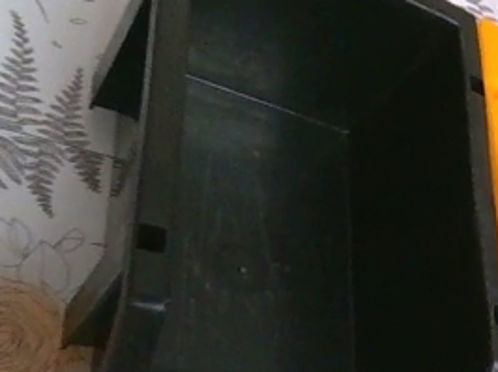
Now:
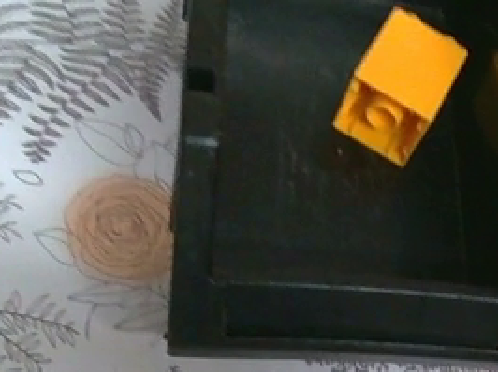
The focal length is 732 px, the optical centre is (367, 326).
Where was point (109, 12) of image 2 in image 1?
[1, 85]
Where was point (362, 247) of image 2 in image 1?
out of view
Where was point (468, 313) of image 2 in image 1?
out of view
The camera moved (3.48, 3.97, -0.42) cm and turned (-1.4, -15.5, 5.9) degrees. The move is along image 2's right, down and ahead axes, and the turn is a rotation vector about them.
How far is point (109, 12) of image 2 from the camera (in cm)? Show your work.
Same point in image 1: (1, 85)
Lens distortion: too large to triangulate
Estimated depth ≈ 27.3 cm
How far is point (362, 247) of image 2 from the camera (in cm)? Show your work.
Same point in image 1: out of view, so can't triangulate
Estimated depth ≈ 26.8 cm
